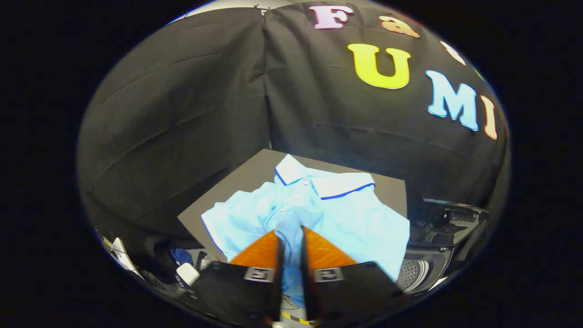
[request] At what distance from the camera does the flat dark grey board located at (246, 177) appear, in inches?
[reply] The camera is 13.3 inches from the flat dark grey board located at (246, 177).
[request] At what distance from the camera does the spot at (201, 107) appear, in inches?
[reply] The camera is 21.2 inches from the spot at (201, 107).
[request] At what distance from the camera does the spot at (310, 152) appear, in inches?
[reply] The camera is 37.3 inches from the spot at (310, 152).
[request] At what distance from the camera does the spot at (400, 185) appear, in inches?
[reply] The camera is 10.9 inches from the spot at (400, 185).
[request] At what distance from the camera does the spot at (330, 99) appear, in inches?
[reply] The camera is 28.2 inches from the spot at (330, 99).
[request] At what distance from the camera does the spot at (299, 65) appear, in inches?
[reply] The camera is 24.2 inches from the spot at (299, 65).
